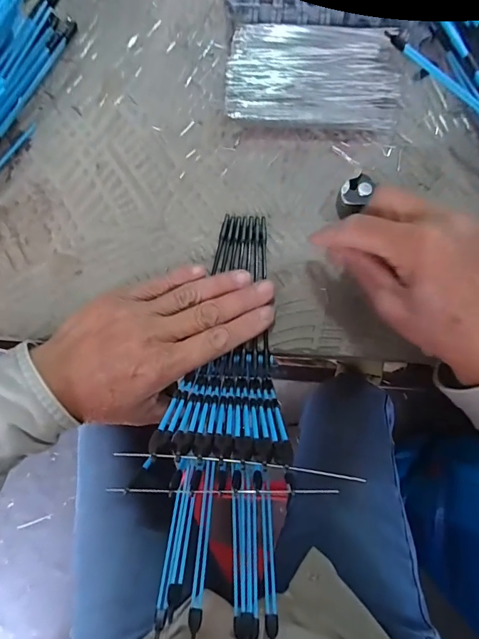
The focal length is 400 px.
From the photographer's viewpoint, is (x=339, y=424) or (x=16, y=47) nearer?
(x=16, y=47)

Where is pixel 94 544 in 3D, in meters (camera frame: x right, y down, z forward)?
(-0.155, 0.241, 0.429)

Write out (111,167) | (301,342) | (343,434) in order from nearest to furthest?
(301,342) < (111,167) < (343,434)

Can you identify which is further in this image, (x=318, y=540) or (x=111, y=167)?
(x=318, y=540)

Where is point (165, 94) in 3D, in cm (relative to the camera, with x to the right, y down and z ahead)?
(-5.9, -17.9, 31.9)

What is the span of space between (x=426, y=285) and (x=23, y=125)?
0.314m

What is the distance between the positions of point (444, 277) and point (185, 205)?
184 millimetres

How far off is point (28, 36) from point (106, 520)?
0.451 m

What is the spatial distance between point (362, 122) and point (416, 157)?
0.049m

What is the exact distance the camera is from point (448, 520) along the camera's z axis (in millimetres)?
744

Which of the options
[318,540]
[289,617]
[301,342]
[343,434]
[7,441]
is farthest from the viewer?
[343,434]

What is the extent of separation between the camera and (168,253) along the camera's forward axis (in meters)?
0.291

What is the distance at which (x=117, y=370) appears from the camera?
24.7 centimetres

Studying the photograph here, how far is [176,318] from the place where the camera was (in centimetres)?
25.9

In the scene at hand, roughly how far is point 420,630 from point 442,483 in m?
0.419

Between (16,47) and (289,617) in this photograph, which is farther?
(289,617)

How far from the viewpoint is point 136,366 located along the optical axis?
0.248m

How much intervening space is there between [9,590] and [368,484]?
0.941 m

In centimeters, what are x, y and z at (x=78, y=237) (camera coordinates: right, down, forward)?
(-11.9, -6.0, 29.4)

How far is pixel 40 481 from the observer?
38.05 inches

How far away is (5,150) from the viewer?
0.307 m

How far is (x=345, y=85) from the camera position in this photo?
307 millimetres

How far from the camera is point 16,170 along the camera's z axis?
30.6 cm
